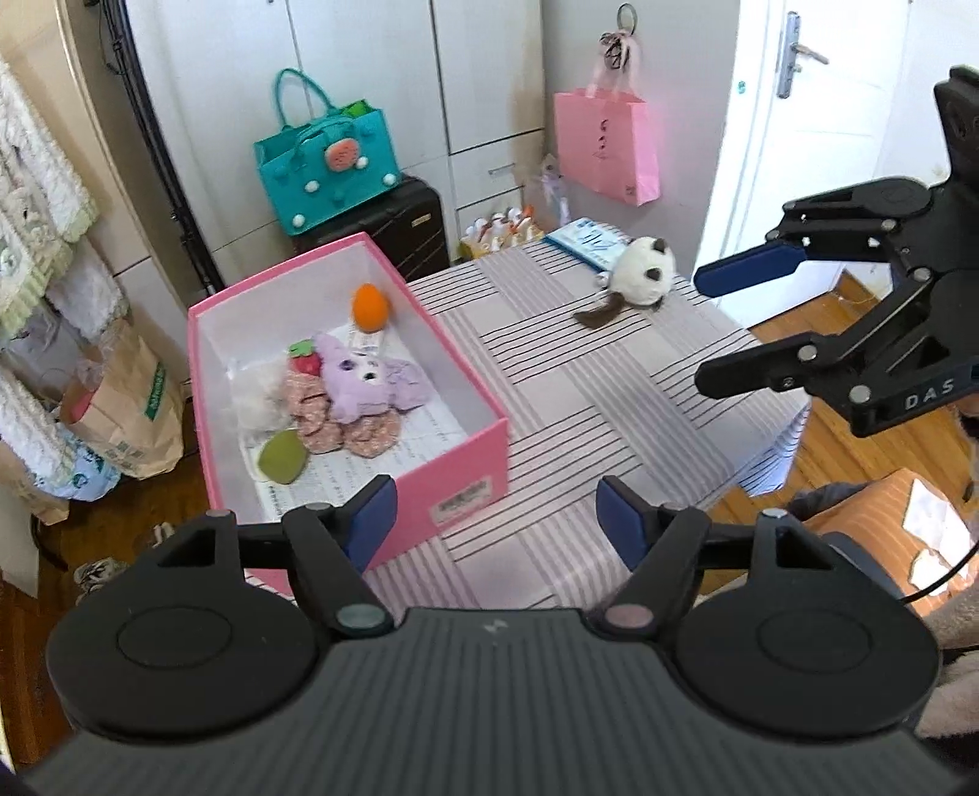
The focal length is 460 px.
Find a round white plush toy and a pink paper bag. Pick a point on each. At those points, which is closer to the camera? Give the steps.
Round white plush toy: at (640, 280), depth ≈ 47.9 cm
Pink paper bag: at (606, 150), depth ≈ 101.2 cm
Comparison: 47.9 < 101.2
Closer to the camera: round white plush toy
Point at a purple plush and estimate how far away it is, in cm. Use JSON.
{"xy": [361, 385], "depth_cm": 36.7}
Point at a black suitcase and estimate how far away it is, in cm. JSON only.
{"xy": [405, 225], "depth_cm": 99.8}
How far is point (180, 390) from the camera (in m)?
1.074
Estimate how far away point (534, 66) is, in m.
1.113
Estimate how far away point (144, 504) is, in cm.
103.1
